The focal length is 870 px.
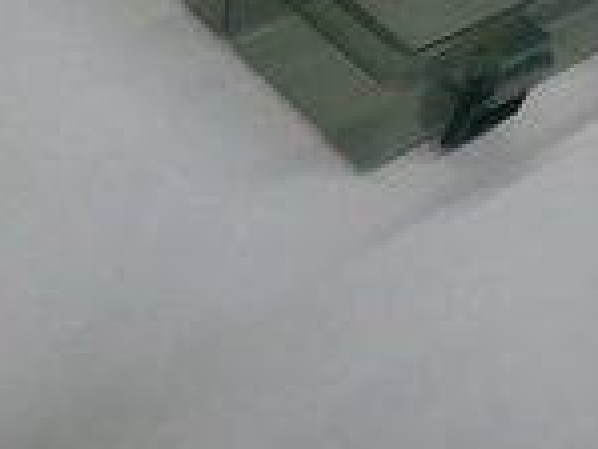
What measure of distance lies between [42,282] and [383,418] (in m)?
0.085

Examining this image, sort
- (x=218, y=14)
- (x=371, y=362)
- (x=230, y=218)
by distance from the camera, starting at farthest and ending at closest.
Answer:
1. (x=218, y=14)
2. (x=230, y=218)
3. (x=371, y=362)

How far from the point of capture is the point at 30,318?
0.195 meters

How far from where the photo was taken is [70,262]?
8.15 inches

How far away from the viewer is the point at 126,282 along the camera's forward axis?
0.675 ft

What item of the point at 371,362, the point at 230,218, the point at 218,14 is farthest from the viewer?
the point at 218,14

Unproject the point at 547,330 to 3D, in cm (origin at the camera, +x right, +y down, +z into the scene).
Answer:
(6.0, 2.6, 21.7)

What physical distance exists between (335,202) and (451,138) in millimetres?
36

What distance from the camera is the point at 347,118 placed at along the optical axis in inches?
9.37

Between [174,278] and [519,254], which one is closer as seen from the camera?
[174,278]

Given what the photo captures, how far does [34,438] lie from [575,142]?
174mm

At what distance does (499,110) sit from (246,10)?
0.075m

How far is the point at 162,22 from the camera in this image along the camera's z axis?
0.268 metres

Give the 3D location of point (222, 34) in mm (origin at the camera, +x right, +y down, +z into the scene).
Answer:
(-23, -57, 263)

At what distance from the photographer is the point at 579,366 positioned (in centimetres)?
21.2

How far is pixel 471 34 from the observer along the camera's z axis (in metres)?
0.218

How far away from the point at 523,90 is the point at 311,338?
0.090m

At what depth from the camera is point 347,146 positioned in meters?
0.242

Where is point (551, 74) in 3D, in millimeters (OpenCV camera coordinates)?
(77, -46, 276)

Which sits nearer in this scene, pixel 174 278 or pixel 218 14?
pixel 174 278

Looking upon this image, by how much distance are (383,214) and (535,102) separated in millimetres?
71

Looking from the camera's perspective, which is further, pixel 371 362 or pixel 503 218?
pixel 503 218

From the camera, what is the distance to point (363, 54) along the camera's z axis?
211mm
